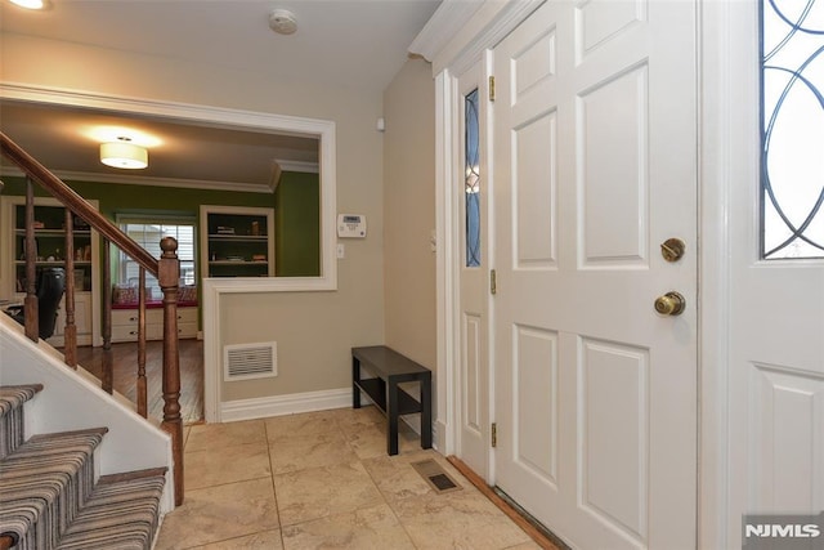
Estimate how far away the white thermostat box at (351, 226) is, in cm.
301.9
